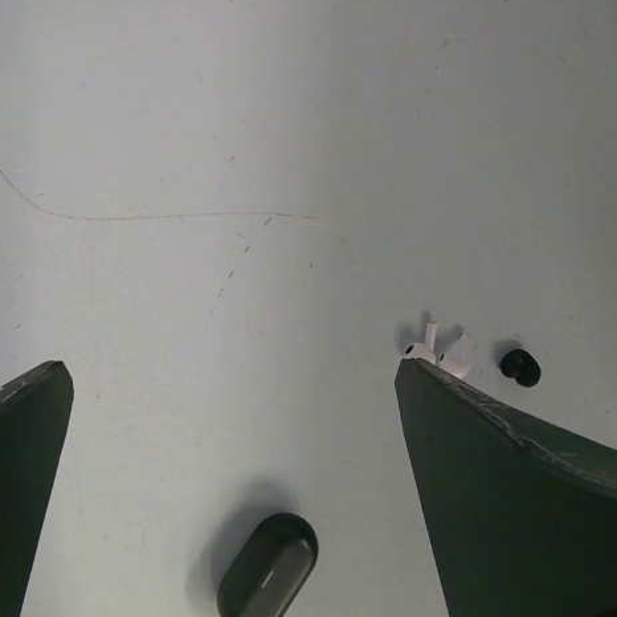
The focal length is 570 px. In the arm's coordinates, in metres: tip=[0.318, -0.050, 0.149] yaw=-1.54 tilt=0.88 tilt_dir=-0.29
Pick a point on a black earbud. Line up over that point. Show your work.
Black earbud: at (521, 368)
Where the gripper would land: (134, 326)
Offset right in the picture ≈ 0.248 m
Offset up in the picture ≈ -0.038 m
Picture right, in the arm's axes = (cos(yaw), sin(yaw)) = (cos(-1.54), sin(-1.54)) = (0.031, -1.000)
Picture up, in the arm's axes = (-sin(yaw), cos(yaw)) = (1.000, 0.031)
Move = offset right * picture right + offset up * picture up = 0.248 * (0.031, -1.000) + (-0.038) * (1.000, 0.031) = (-0.030, -0.249) m
Goal = tip + move = (0.318, -0.050) + (-0.030, -0.249) = (0.288, -0.299) m
Distance to move = sqrt((-0.030)^2 + (-0.249)^2) = 0.251 m
Lined up to begin with (within 0.02 m)? 0.251 >= 0.02, so no
